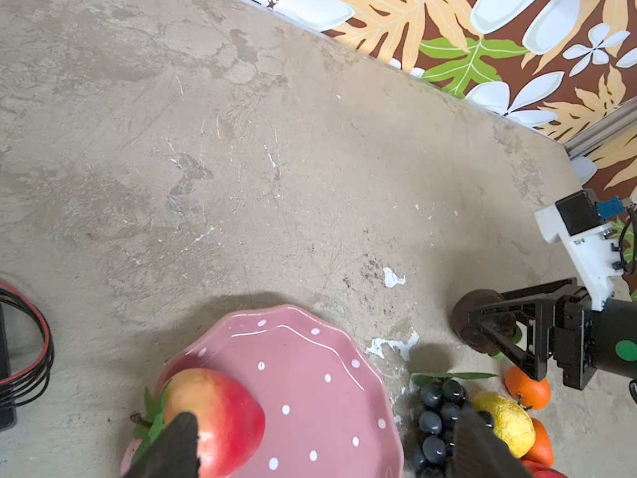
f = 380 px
Operator: how far r the fingers from the lemon at pixel (516, 432)
(Unit: metres) Just the number.
Robot: 0.316
Operator: After a 0.18 m push forward along its pointing axis, is the end effector still shy of the red apple at pixel (202, 392)?
Robot: Nope.
Operator: Would a move to the left bring the gripper in line with the red apple at pixel (202, 392)?
Robot: Yep.
